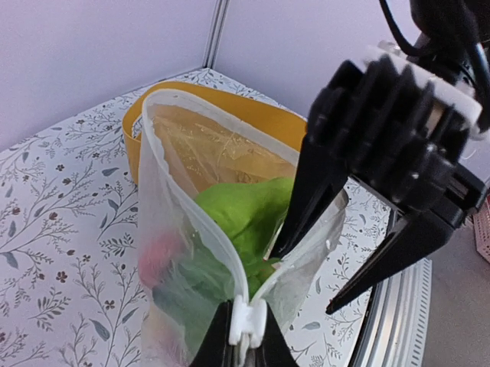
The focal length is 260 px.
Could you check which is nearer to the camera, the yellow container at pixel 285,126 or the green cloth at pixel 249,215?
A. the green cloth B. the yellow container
A

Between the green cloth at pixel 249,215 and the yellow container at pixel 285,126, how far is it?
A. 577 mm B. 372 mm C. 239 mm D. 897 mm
B

